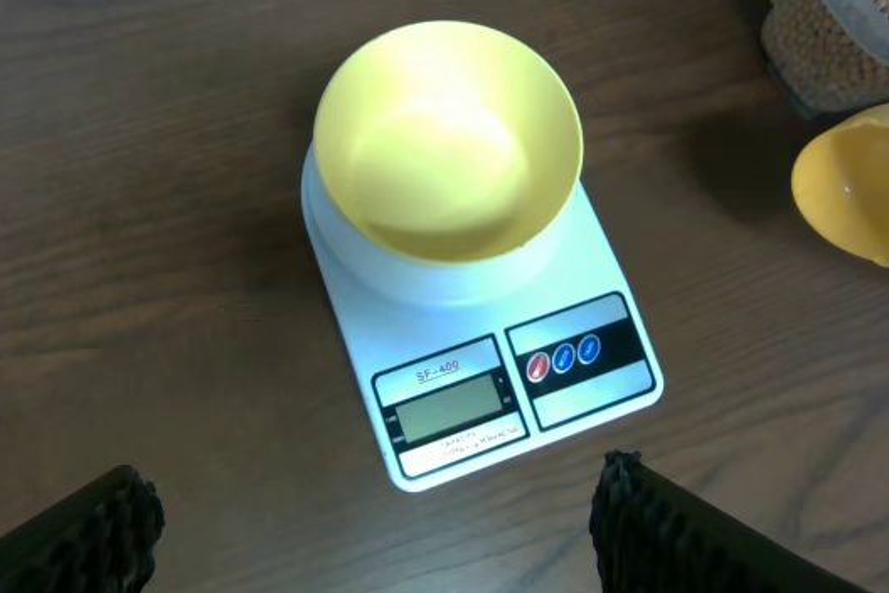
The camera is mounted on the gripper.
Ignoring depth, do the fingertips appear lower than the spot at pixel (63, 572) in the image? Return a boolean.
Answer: False.
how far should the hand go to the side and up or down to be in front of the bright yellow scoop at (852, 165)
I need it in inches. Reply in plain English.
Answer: To center the bright yellow scoop at (852, 165) on the tool axis, the gripper moves 8.5 in right and 0.8 in up.
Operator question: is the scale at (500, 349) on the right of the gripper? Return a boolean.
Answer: True
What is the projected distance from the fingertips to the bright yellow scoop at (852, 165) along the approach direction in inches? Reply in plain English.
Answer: The approach-axis offset between the TCP and the bright yellow scoop at (852, 165) is 6.9 in.
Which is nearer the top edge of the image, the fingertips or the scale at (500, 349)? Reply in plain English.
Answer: The scale at (500, 349) is closer to the top edge than the fingertips.
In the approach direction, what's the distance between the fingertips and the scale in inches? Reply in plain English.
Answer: Looking down the gripper's axis, the fingertips are behind the scale by 6.8 in.
